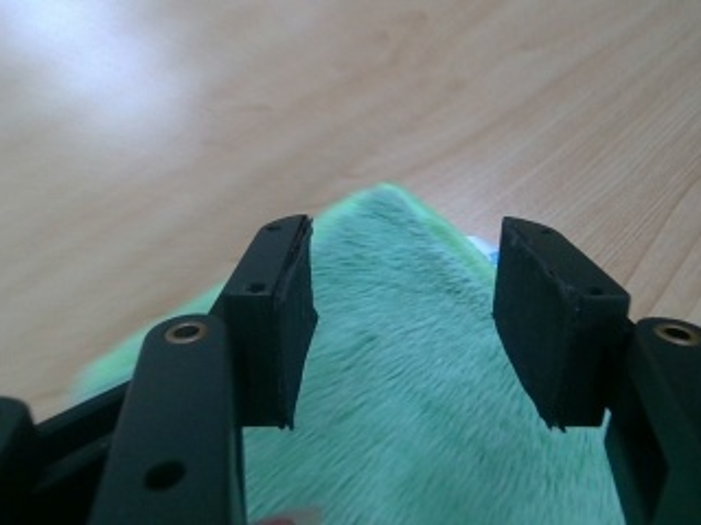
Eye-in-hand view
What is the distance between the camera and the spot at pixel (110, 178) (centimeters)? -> approximately 18.2 cm
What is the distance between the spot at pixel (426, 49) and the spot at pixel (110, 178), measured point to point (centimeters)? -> approximately 14.9 cm
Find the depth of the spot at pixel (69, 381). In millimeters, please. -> approximately 144 mm
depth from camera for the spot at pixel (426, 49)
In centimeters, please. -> approximately 22.3 cm
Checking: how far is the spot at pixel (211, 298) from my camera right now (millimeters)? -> approximately 158 mm
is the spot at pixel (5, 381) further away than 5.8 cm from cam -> yep
